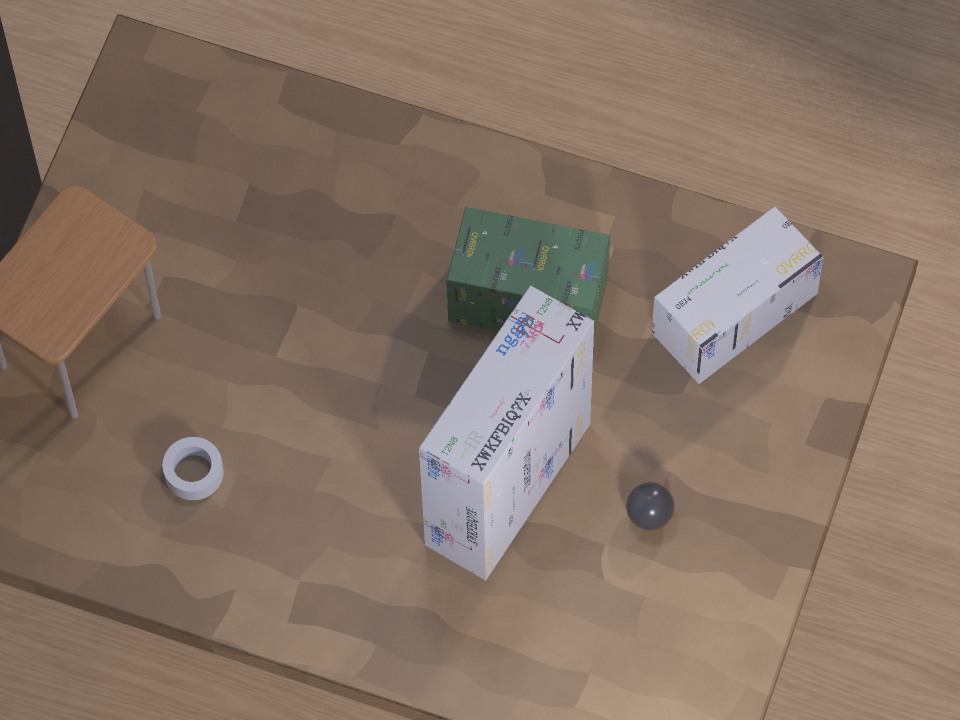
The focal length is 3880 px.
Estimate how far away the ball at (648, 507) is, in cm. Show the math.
Physical size ≈ 3.9 cm
Endpoints: (633, 523), (667, 489)
Size in the image = sqrt((667 - 633)^2 + (523 - 489)^2) = 48 px
Depth = focal length * physical size / size in the image = 3880 * 3.9 / 48 = 315.2 cm
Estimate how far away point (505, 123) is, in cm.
405.3
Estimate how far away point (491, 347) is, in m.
3.04
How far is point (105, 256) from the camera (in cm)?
315.5
